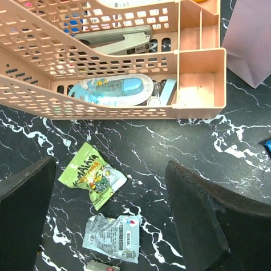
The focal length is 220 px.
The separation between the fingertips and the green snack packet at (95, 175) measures 26.6 centimeters.
